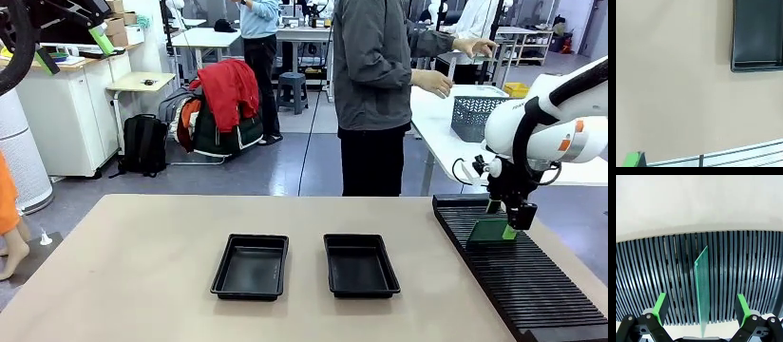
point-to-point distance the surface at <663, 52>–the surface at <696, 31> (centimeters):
7.4
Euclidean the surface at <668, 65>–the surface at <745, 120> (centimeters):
20.8
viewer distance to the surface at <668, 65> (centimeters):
58.7
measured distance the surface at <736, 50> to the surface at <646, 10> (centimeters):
19.6
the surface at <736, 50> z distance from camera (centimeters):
61.6
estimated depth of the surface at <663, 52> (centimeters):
57.8
